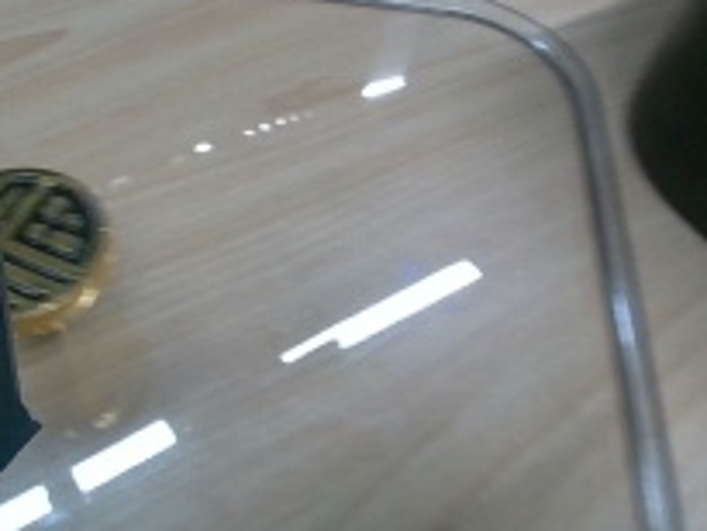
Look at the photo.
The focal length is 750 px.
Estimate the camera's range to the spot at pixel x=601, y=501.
0.148m

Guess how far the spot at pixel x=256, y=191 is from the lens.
0.180m

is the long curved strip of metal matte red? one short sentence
No, it's a shiny silver-grey.

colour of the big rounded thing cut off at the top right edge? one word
Black

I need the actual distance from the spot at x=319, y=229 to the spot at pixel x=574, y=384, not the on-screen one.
0.066m

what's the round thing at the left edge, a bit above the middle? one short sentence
It's a round disc-like object with a gold side and a dark patterned top.

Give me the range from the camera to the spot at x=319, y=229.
0.176m

